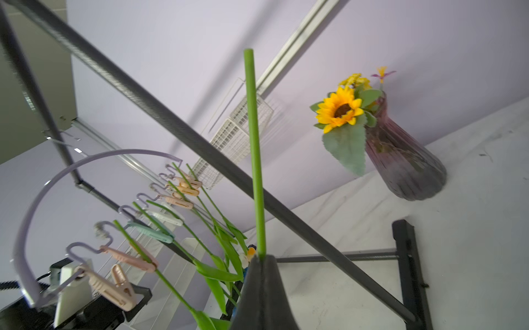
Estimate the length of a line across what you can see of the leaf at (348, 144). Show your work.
Real size ≈ 6.1 cm
Edges: (323, 143), (364, 145)
Apparent size = √((364 - 323)² + (145 - 143)²) = 41 px
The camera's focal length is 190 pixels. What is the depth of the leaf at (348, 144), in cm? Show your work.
Depth = focal length × real size / apparent size = 190 × 6.1 / 41 = 28.3 cm
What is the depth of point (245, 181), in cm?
19.3
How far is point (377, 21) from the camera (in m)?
0.36
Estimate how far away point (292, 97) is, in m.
0.51
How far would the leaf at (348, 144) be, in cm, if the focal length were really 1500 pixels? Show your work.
Depth = focal length × real size / apparent size = 1500 × 6.1 / 41 = 223.2 cm
